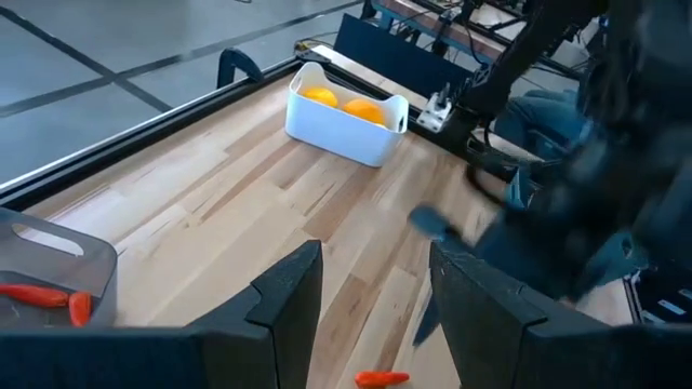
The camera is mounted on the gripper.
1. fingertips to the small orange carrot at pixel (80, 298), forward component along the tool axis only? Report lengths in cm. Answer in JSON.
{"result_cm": 15.9}
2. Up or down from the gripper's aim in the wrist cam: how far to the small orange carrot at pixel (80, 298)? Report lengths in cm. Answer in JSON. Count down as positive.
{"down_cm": 13.3}
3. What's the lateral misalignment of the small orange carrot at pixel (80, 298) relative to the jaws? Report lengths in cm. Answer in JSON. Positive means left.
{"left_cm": 24.6}
